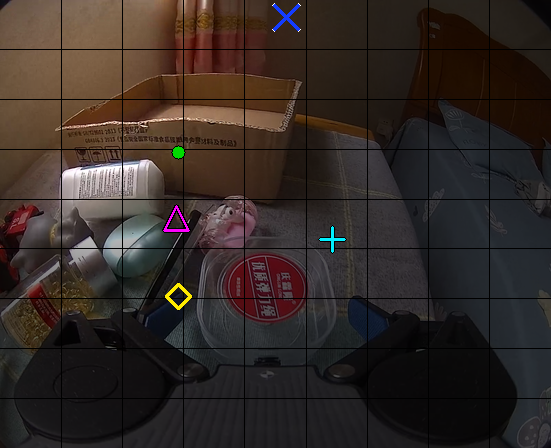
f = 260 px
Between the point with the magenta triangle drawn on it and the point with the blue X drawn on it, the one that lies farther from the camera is the point with the blue X drawn on it.
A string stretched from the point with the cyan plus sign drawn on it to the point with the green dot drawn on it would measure 15.3 centimeters.
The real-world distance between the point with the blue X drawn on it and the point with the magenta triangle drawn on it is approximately 127.2 centimeters.
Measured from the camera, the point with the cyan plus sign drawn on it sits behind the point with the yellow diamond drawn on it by 9.5 centimeters.
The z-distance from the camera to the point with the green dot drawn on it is 20.5 centimeters.
